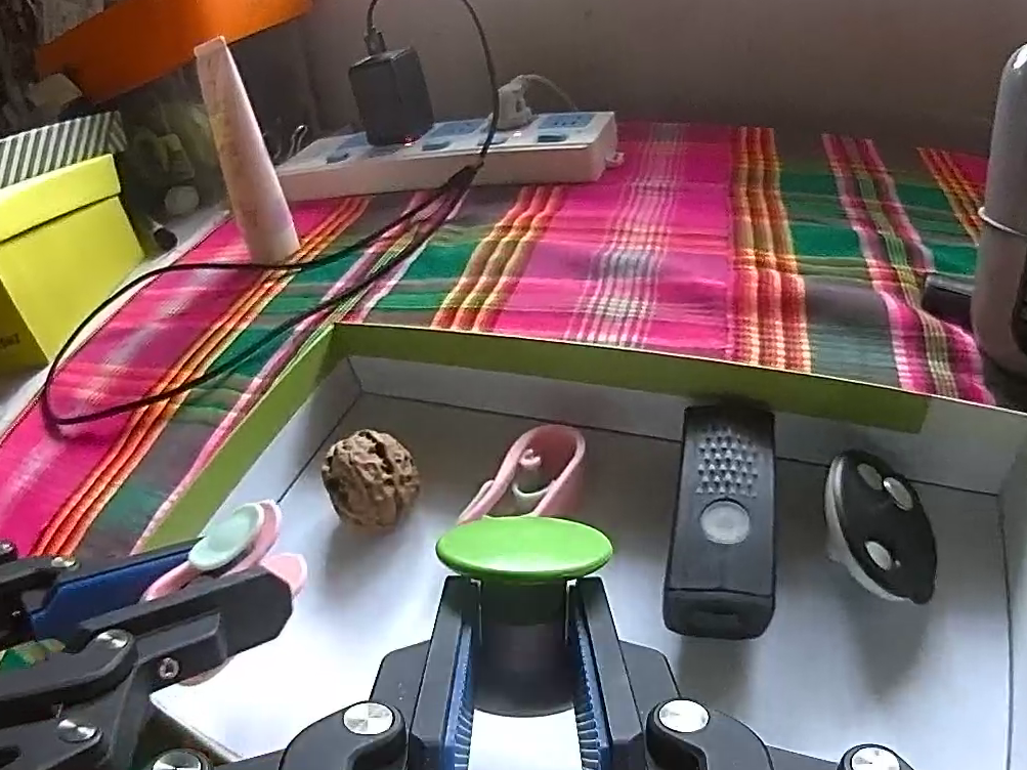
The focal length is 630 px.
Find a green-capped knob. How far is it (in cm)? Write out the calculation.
Position in the image: (528, 548)
Endpoints: (436, 549), (611, 549)
Apparent span = 611 - 436 = 175 px
True span ~ 3.2 cm
Distance = focal length * true span / apparent span = 630 * 3.2 / 175 = 11.5 cm
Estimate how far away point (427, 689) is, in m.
0.09
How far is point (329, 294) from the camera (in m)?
0.32
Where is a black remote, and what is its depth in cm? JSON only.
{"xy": [722, 548], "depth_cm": 14.4}
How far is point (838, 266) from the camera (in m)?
0.26
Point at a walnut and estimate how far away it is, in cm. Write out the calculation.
Position in the image: (369, 474)
Endpoints: (351, 434), (392, 525)
Apparent span = sqrt((392 - 351)**2 + (525 - 434)**2) = 100 px
True span ~ 3.0 cm
Distance = focal length * true span / apparent span = 630 * 3.0 / 100 = 18.9 cm
